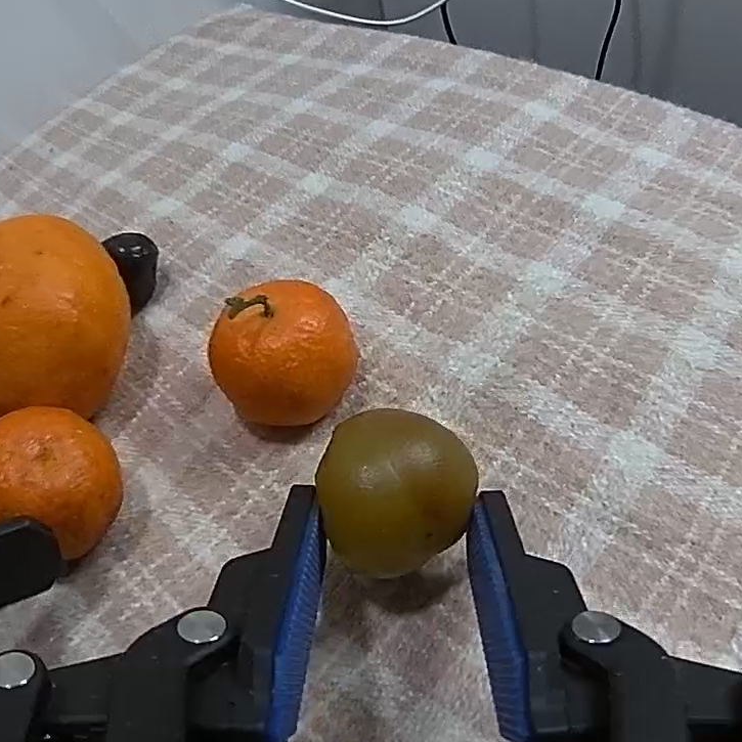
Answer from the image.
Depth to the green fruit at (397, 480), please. 10.9 centimeters
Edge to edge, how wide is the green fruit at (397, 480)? 3.0 centimeters
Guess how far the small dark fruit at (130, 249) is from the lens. 19.8 centimeters
